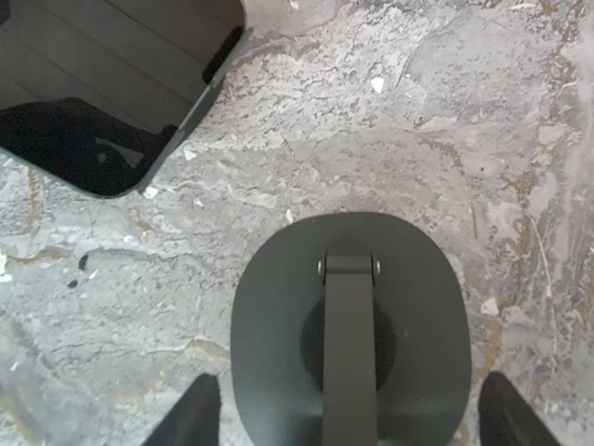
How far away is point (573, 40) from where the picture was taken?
5.86 inches

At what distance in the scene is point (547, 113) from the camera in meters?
0.149

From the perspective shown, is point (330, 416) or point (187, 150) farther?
point (187, 150)

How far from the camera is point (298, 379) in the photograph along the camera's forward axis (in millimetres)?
157

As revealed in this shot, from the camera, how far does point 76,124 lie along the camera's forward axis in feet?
0.390

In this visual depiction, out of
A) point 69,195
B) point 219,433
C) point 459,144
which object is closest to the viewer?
point 219,433

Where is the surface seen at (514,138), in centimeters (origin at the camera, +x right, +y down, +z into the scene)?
(8.2, -3.0, 15.1)

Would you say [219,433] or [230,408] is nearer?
[219,433]

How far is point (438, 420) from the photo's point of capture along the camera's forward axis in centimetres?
15.0

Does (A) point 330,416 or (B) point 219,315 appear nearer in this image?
(A) point 330,416

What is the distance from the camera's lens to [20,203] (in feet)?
0.577

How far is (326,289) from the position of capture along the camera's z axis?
0.142m

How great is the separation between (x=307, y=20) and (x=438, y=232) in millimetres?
93

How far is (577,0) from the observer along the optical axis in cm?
14.9

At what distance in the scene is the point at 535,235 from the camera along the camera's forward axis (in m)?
0.148

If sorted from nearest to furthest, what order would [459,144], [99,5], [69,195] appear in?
[99,5] → [459,144] → [69,195]

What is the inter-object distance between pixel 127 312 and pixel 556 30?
190 millimetres

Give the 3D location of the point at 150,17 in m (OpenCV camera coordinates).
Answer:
(-0.040, -0.054, 0.118)

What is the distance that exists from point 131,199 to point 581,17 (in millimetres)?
188

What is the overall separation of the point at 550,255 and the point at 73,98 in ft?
0.518

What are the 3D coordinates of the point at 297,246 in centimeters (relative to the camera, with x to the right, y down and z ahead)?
(0.1, 0.7, 15.9)

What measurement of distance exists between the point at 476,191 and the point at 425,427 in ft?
0.253

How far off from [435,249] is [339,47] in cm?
8.2
